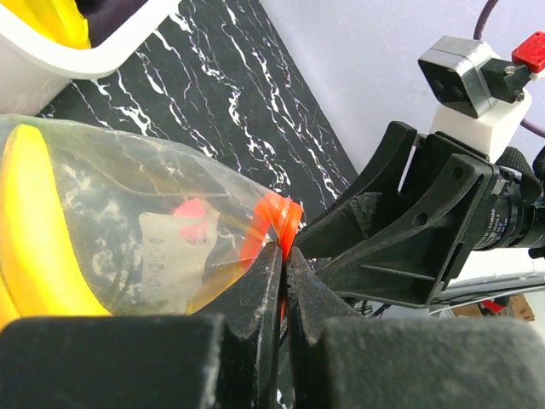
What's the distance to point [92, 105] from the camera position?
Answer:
~384 millimetres
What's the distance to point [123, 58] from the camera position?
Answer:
~249 millimetres
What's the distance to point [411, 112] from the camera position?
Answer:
~701 millimetres
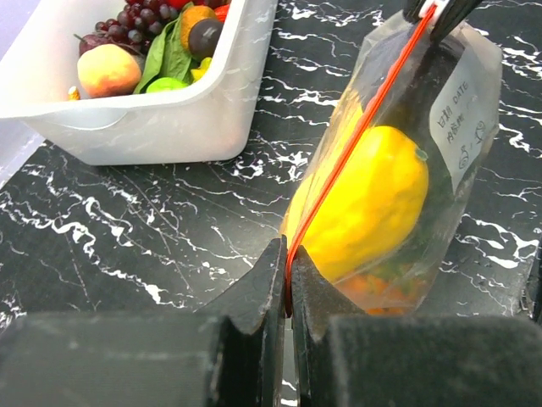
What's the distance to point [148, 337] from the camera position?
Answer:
~34 millimetres
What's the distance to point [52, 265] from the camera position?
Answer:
~490 millimetres
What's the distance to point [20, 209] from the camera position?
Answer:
~558 millimetres
